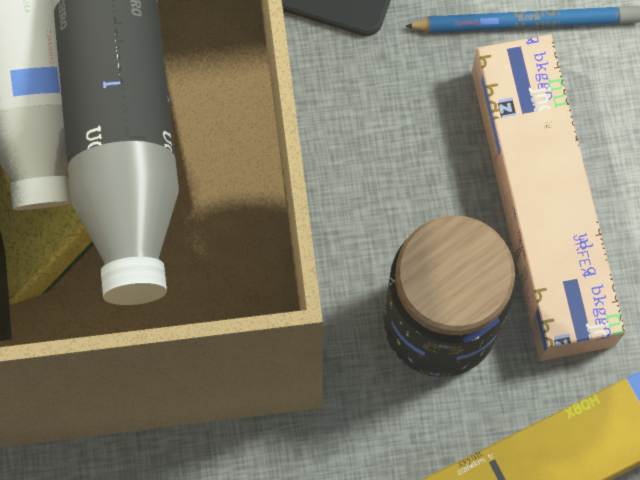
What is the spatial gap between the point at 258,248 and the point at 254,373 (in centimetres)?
15.4

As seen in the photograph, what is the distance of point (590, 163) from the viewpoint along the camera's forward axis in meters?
1.03

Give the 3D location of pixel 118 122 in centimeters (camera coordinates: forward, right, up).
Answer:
(82.6, -9.5, 5.6)

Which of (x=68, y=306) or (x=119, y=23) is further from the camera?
(x=68, y=306)

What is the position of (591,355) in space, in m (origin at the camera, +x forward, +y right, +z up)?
(1.001, 0.156, -0.066)

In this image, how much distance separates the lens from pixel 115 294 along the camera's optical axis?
82.0cm

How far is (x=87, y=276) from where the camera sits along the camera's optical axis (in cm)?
101.1

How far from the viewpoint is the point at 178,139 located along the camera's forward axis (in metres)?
1.03

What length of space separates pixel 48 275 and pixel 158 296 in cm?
14.9

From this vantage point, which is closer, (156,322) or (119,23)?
(119,23)

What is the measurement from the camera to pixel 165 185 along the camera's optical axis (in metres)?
0.83

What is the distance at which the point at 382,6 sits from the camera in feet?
3.44

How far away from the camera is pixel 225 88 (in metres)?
1.04

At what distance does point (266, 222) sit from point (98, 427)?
156mm

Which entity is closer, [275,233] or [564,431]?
[564,431]

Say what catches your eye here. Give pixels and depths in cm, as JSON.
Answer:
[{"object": "box", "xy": [546, 198], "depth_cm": 98.5}, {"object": "pen", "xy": [528, 19], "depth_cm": 104.6}]

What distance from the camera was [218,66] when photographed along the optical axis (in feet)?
3.43

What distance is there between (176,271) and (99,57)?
0.669ft
